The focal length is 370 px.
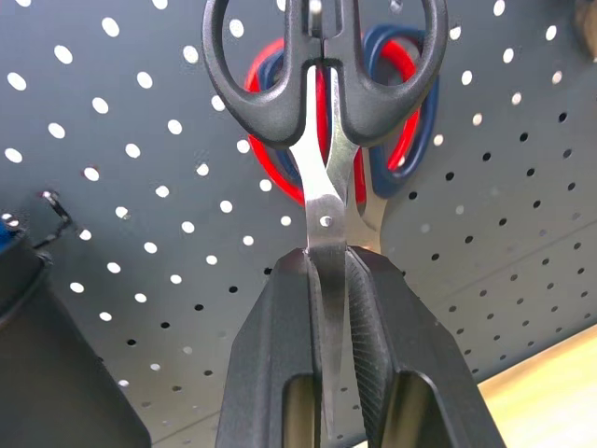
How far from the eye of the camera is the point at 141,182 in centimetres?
18.0

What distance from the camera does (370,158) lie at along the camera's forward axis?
0.552ft

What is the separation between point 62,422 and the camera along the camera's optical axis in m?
0.15

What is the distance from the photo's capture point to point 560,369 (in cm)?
27.2

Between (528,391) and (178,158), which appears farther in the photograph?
(528,391)

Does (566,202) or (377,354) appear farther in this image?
(566,202)

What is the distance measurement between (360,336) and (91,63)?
15.9 centimetres

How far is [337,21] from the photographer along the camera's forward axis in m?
0.09

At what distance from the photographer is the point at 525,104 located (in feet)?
0.63

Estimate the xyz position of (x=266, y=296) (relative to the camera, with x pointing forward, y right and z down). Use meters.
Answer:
(0.074, -0.006, 0.014)

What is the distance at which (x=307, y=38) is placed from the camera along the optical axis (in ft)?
0.28

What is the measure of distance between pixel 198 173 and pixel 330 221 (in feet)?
0.34

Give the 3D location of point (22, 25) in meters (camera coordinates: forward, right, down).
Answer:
(0.147, -0.111, -0.083)

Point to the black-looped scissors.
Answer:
(322, 104)

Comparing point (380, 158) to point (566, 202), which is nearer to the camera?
point (380, 158)

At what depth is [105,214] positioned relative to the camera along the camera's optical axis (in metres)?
0.18

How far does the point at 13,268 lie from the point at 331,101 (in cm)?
12.9

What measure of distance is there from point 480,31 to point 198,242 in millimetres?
176
